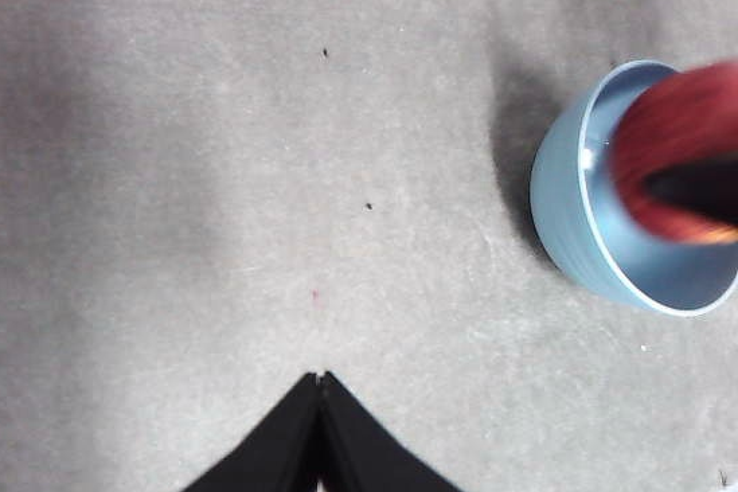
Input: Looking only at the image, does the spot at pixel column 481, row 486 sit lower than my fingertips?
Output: yes
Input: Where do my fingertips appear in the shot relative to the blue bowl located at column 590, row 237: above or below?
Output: below
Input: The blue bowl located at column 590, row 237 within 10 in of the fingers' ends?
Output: yes
